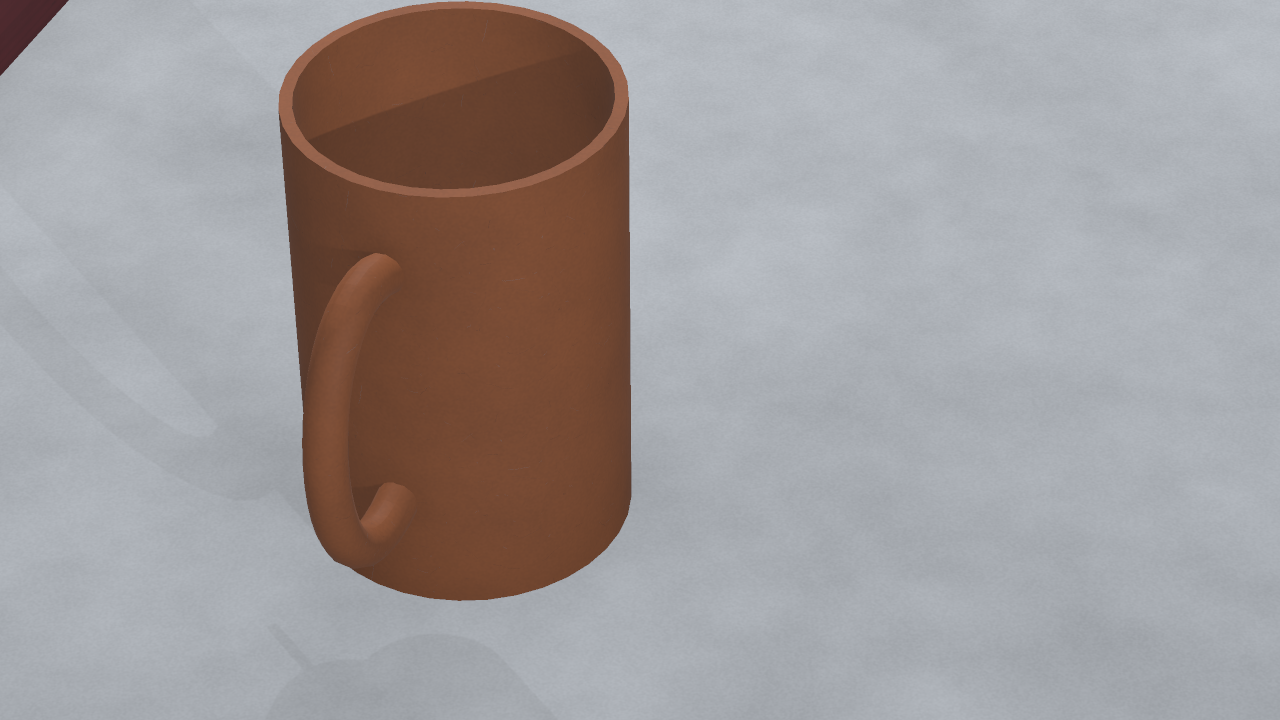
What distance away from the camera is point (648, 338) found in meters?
0.878

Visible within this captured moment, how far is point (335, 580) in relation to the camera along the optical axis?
80.7 cm

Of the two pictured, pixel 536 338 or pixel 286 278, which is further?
pixel 286 278

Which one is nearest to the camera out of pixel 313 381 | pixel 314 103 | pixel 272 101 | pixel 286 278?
pixel 313 381

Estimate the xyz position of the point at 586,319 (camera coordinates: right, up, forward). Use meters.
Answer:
(-0.012, 0.009, 0.767)

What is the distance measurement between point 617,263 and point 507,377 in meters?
0.036

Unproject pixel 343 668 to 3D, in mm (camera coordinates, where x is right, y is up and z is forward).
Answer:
(-67, -70, 783)

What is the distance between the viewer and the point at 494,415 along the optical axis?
768 mm

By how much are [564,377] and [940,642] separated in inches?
4.18

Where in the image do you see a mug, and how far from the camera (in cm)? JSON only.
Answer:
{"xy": [461, 295], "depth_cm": 74.6}

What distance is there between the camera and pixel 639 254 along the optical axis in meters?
0.906

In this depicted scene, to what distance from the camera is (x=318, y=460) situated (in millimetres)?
734

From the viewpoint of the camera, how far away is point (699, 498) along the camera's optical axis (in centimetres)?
82.9

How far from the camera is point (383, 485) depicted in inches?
30.87

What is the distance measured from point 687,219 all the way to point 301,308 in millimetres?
168

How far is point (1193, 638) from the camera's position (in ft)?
2.593

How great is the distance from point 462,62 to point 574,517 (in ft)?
0.354

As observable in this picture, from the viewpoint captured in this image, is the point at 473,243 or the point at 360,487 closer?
the point at 473,243
